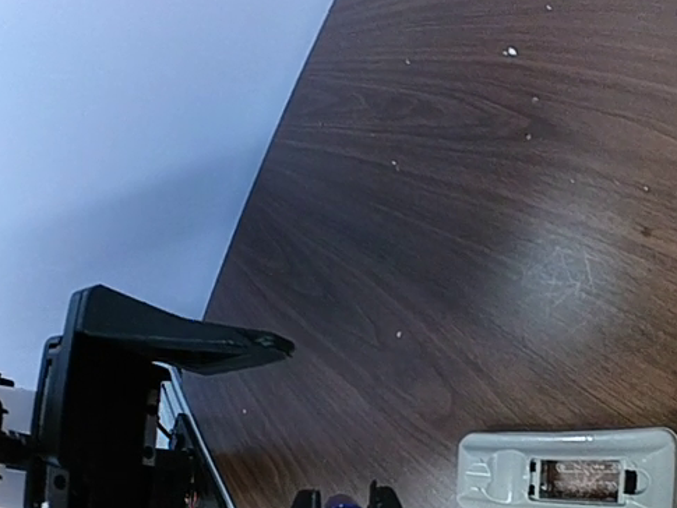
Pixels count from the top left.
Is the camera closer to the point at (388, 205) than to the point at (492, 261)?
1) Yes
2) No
2

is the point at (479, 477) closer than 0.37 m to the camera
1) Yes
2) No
1

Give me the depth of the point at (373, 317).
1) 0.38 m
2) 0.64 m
1

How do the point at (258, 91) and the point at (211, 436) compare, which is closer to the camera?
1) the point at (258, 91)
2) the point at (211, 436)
2

